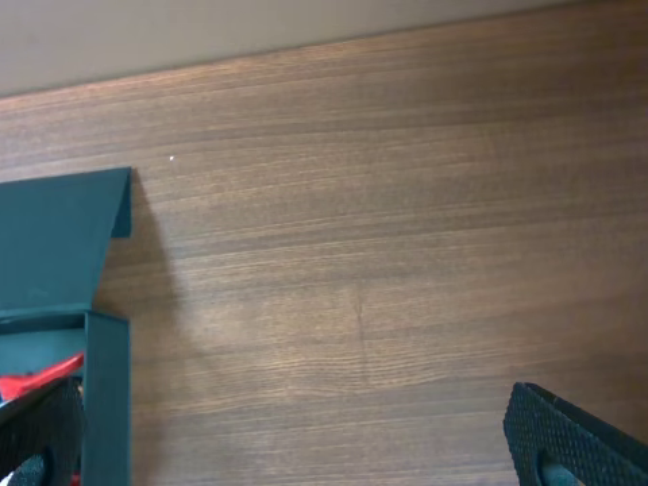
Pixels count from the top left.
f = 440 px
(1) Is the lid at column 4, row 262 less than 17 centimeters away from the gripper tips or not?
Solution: Nope.
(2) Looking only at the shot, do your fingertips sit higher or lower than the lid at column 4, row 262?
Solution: Lower.
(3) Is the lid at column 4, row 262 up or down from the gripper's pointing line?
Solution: Down.
